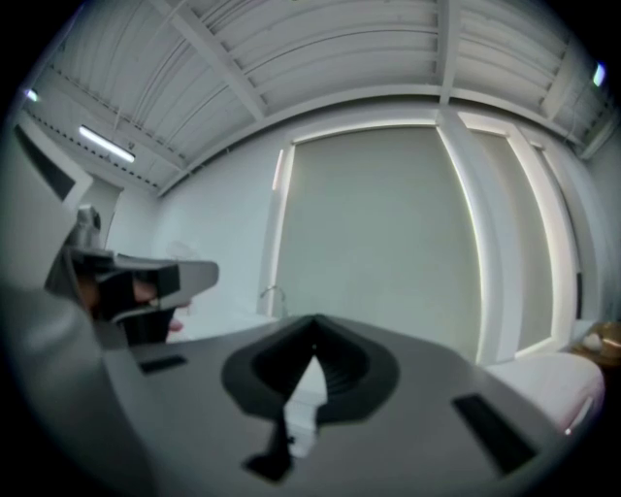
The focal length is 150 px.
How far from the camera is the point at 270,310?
1.064 m

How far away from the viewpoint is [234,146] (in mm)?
1697

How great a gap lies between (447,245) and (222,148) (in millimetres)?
2651

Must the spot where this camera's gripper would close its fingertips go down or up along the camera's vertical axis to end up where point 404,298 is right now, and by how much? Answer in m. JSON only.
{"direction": "down", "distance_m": 0.271}

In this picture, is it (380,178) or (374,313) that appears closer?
(374,313)

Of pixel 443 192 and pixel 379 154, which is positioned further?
pixel 379 154

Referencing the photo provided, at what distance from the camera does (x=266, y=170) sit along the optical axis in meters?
1.257

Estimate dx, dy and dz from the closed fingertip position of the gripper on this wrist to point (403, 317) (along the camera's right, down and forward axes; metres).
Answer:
(0.560, 0.390, 0.654)

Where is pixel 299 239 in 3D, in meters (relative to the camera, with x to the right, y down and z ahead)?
(-0.105, -0.050, 1.139)

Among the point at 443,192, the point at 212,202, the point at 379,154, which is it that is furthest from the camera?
the point at 212,202

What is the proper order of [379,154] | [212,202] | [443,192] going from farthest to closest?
[212,202] > [379,154] > [443,192]

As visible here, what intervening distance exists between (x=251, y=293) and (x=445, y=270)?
1.313 m

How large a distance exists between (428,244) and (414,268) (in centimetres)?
18.5

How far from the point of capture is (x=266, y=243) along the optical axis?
1074 millimetres

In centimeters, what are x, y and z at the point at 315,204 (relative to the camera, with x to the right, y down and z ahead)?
(2.5, -33.4, 115.8)

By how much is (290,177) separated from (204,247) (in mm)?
1156

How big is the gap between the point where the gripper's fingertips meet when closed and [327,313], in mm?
925

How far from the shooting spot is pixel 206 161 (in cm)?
195.6

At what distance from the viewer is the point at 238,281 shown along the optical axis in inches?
41.76

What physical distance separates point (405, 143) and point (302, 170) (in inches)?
38.24

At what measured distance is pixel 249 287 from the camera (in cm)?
100.4

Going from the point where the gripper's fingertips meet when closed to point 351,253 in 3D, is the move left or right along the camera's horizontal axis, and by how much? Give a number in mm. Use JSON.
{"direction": "right", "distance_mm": 270}

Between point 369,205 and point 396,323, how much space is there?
0.813 meters

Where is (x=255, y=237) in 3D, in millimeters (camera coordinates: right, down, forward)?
(-444, -65, 1095)

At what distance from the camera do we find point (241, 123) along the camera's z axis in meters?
1.441

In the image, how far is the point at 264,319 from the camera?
90.3cm

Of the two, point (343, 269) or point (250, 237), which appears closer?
point (343, 269)
